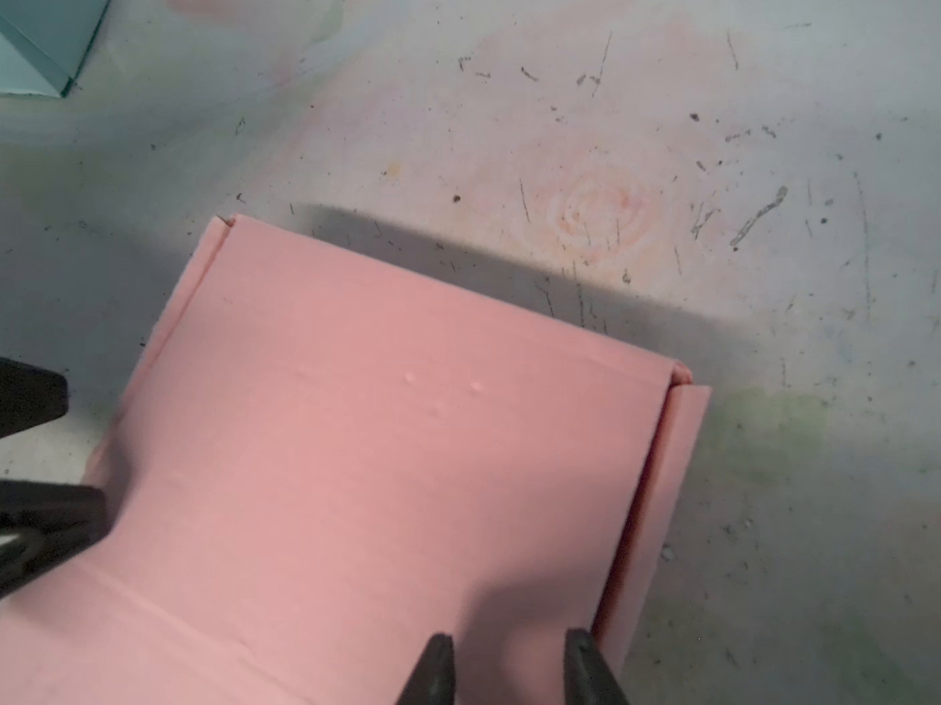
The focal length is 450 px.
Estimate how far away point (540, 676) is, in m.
0.099
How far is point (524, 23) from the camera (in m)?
0.197
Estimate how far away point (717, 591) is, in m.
0.137
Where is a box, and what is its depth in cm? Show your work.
Position in the image: (387, 461)
Edges: (87, 473), (625, 651)
Span in the image = sqrt((625 - 87)^2 + (651 - 473)^2) = 567 px
Real span: about 15.4 cm
Depth = focal length * real span / span in the image = 450 * 15.4 / 567 = 12.2 cm
